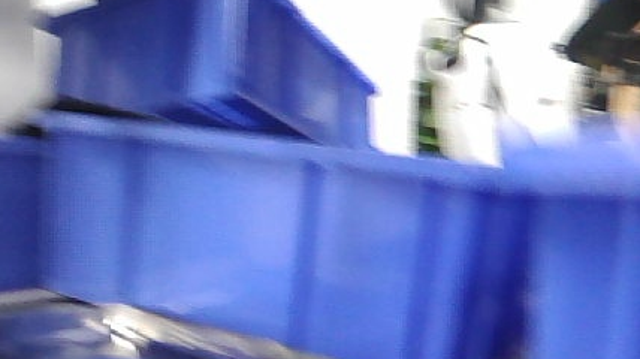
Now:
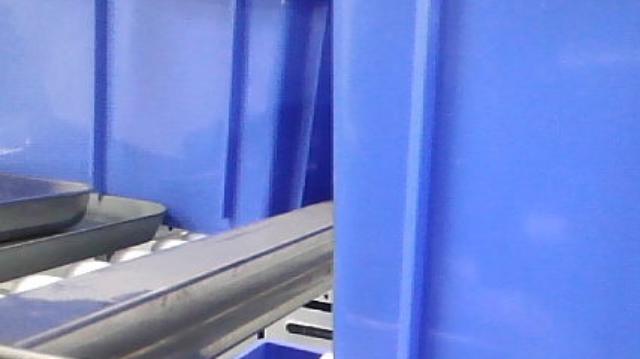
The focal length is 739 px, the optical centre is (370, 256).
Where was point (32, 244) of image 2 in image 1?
out of view
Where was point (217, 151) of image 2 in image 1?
[402, 319]
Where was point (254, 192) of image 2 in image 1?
[435, 355]
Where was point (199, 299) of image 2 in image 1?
out of view
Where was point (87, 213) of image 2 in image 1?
out of view
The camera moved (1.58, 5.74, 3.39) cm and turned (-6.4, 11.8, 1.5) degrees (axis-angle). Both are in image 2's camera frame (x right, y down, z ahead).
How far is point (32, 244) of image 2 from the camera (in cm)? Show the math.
In image 1: out of view, so can't triangulate
Estimated depth ≈ 45.7 cm
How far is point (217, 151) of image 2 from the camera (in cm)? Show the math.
In image 1: (402, 319)
Lens distortion: small
Corrected for the turn = (402, 319) rotated by (6.4, -11.8, -1.5) degrees = (249, 237)
Shift in y = 237 − 151 = 86 px
Pixels from centre = 237 − 256 = -19 px
Depth = (focal length × move down − pixels from centre × move ahead) ÷ shift = (739 × 5.74 − (-19) × 3.39) ÷ 86 = (4241.86 − (-64.41)) ÷ 86 = 4306.27 ÷ 86 = 50.1 cm
